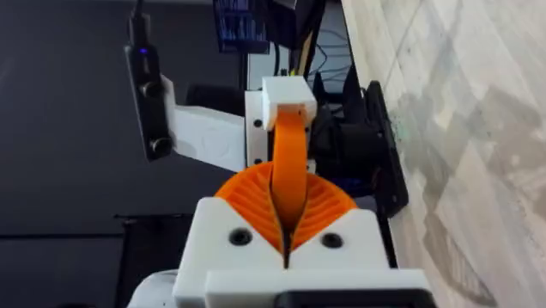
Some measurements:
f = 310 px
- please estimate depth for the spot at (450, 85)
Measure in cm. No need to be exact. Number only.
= 30
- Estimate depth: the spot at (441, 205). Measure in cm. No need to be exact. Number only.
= 31
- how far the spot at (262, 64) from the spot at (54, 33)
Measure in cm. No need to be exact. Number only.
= 167
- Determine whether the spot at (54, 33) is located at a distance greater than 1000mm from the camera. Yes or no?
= yes
